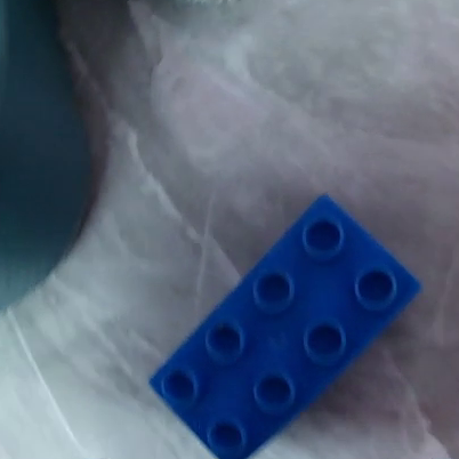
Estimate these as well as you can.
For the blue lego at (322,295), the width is 3.0 centimetres.
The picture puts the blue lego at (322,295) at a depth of 10.7 centimetres.
